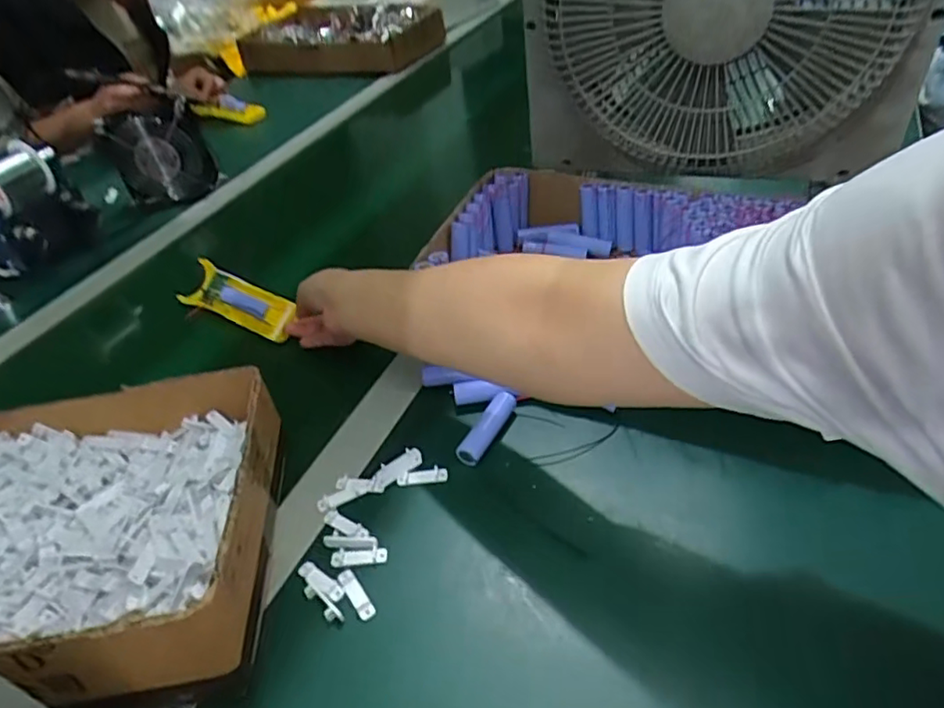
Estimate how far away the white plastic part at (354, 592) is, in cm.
39.8
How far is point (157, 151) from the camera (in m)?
0.864
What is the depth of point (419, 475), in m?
0.462
